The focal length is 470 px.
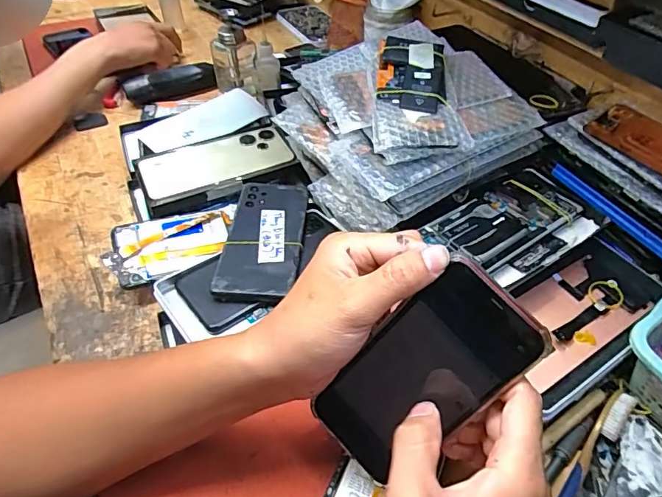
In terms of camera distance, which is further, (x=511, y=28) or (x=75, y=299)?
(x=511, y=28)

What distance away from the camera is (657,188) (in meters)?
0.373

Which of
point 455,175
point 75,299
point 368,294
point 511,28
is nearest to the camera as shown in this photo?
point 368,294

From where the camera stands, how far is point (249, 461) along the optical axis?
36.2cm

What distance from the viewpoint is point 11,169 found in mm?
580

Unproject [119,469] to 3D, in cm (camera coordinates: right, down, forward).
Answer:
(-13.3, 13.9, 32.0)

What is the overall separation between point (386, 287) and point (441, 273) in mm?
36

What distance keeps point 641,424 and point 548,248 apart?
0.501 feet

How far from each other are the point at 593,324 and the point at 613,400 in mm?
60

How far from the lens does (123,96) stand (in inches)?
26.94

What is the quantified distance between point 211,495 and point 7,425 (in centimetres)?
13.7

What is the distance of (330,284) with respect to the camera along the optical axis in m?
0.274

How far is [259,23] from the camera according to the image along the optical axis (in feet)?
2.956

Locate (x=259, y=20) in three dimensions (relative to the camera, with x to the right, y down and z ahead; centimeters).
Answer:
(-13.9, -44.7, 89.8)

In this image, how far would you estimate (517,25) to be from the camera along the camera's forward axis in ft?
1.766

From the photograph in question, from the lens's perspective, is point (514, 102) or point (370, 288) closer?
point (370, 288)

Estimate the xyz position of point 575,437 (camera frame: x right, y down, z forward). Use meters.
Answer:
(0.187, 0.144, 0.350)

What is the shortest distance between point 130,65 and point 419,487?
695mm

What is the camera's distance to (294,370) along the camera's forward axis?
0.900 feet

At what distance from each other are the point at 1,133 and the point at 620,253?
68.7 centimetres

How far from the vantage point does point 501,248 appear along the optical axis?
0.393 metres

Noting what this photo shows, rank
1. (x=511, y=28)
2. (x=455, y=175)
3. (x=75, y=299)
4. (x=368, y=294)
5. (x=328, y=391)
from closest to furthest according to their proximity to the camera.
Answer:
(x=368, y=294), (x=328, y=391), (x=455, y=175), (x=75, y=299), (x=511, y=28)

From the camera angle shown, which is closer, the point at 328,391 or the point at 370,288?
the point at 370,288
